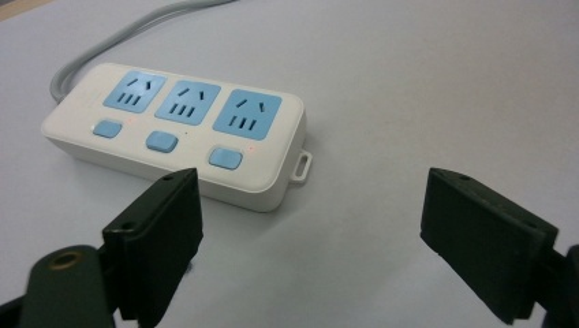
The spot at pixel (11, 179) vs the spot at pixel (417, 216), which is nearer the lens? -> The spot at pixel (417, 216) is closer.
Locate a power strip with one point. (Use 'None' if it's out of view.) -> (178, 129)
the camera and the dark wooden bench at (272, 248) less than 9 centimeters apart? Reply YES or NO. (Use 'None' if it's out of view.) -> None
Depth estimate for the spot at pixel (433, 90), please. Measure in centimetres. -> Roughly 21.9 centimeters from the viewpoint.
